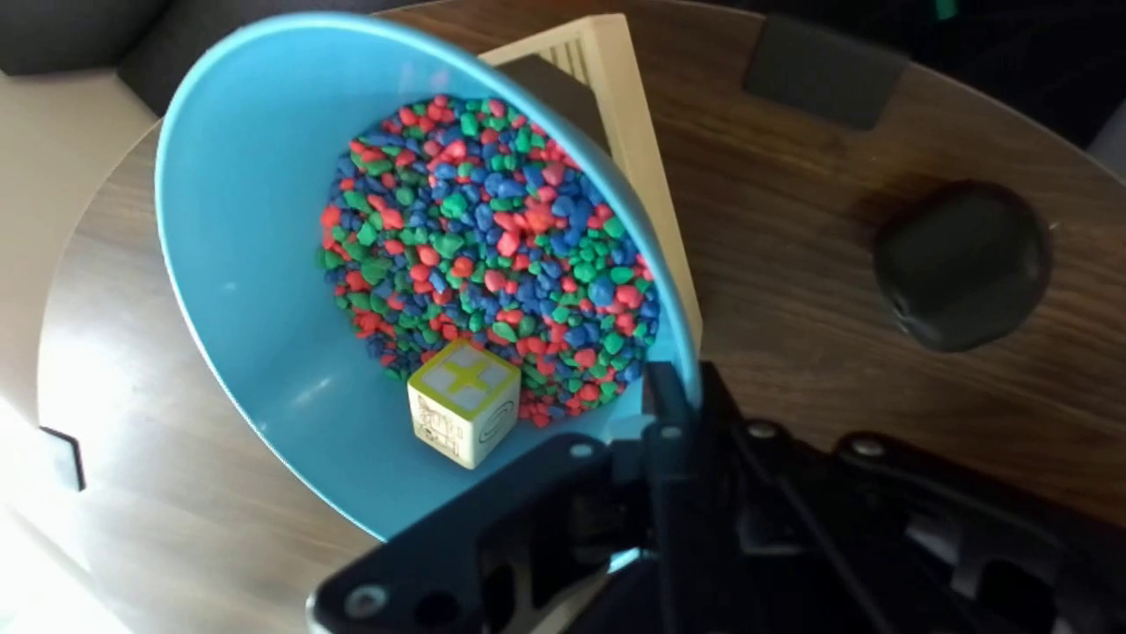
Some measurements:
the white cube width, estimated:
0.041 m
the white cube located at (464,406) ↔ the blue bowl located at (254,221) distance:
0.091 m
